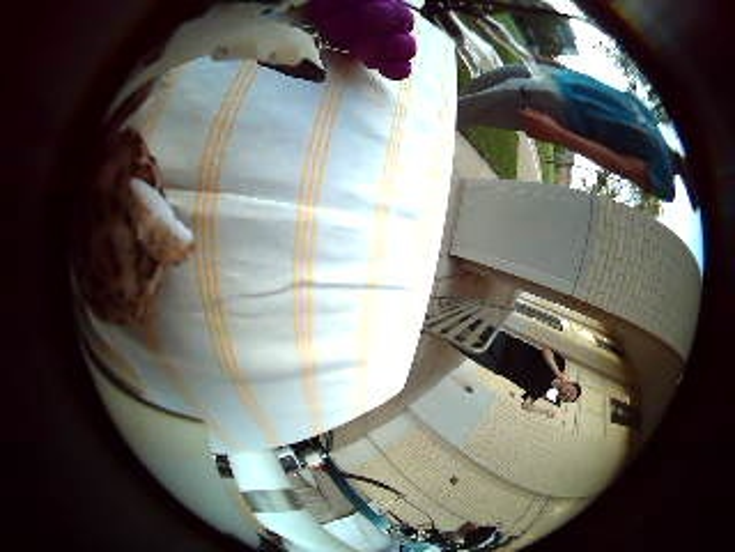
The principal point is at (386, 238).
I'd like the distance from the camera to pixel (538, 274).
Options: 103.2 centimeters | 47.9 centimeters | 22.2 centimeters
103.2 centimeters
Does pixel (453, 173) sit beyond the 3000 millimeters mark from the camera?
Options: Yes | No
No
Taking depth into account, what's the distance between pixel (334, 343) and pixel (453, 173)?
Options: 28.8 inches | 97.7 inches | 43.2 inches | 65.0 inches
65.0 inches
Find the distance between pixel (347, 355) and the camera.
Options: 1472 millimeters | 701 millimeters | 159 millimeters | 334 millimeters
159 millimeters
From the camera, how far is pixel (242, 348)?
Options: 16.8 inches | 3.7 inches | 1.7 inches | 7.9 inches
3.7 inches
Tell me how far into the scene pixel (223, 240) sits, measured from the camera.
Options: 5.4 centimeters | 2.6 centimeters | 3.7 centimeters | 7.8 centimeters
7.8 centimeters
